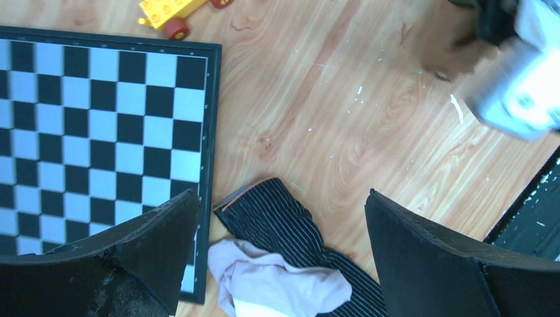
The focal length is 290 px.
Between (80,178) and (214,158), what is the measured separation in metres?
0.173

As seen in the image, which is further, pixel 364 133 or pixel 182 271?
pixel 364 133

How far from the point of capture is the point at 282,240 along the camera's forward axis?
318 millimetres

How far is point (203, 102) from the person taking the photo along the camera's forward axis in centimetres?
32.2

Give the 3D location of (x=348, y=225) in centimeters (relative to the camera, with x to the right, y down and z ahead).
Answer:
(7.6, 7.7, 34.3)

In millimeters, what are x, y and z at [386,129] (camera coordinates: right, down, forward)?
(115, -36, 322)

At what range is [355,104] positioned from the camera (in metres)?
0.322

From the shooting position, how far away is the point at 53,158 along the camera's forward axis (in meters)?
0.356

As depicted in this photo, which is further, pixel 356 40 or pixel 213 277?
pixel 213 277

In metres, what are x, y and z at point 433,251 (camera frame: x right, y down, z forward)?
(0.043, 0.026, 0.082)

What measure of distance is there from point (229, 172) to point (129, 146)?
122mm

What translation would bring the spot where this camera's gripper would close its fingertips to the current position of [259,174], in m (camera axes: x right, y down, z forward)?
(-0.030, -0.001, 0.199)

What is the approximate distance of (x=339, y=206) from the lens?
1.119 feet

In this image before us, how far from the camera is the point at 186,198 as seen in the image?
0.128m

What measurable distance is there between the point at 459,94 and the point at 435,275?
289 millimetres

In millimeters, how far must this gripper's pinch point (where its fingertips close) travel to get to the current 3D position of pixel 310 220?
178

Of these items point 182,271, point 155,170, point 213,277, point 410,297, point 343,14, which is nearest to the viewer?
point 410,297

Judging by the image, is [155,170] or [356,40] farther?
[155,170]

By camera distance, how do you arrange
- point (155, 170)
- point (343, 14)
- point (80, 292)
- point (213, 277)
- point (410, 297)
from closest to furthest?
point (80, 292) < point (410, 297) < point (343, 14) < point (155, 170) < point (213, 277)

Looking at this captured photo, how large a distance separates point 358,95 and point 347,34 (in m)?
0.067

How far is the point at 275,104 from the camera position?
33.3cm

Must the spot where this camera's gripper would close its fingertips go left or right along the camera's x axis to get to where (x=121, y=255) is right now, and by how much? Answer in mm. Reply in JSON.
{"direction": "left", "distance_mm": 43}

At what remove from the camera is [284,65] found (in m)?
0.325

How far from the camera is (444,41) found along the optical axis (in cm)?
24.3

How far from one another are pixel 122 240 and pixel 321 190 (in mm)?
276

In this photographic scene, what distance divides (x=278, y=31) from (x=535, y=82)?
248mm

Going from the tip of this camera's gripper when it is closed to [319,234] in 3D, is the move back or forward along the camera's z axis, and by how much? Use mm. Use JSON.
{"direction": "forward", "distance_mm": 174}
